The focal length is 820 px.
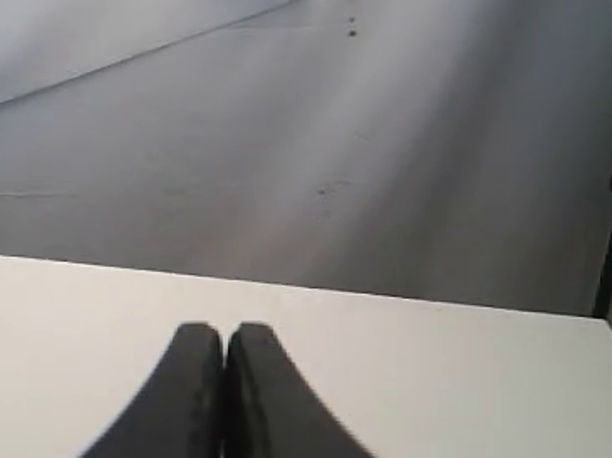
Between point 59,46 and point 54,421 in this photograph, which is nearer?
point 54,421

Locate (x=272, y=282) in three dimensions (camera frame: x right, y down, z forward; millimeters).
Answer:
(-56, 90, 1387)

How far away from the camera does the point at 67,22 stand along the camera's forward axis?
1.188 meters

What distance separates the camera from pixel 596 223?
1.346 meters

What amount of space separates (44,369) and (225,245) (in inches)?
30.55

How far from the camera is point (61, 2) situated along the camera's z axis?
1.173m

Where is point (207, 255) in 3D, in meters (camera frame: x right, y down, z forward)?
(-0.164, 0.045, 1.362)

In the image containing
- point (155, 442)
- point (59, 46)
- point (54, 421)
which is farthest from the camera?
point (59, 46)

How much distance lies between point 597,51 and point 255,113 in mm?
498

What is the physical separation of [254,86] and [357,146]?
18.9 centimetres

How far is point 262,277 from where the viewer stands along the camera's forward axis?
1383 millimetres

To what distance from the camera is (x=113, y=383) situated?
23.11 inches

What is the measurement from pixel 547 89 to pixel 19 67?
31.09 inches

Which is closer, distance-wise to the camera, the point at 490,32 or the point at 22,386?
the point at 22,386

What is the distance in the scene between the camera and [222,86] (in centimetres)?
125.0

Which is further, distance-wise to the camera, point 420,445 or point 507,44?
point 507,44

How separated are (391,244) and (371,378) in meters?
0.742

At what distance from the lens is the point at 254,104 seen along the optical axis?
1267mm

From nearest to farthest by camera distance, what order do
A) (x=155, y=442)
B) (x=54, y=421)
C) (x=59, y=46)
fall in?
(x=155, y=442), (x=54, y=421), (x=59, y=46)

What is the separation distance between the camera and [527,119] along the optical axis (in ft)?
4.216

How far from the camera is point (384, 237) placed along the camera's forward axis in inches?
53.82

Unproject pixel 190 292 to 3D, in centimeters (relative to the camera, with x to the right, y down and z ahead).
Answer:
(-10.2, 5.6, 72.5)

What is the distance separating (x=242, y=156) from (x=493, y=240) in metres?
0.425
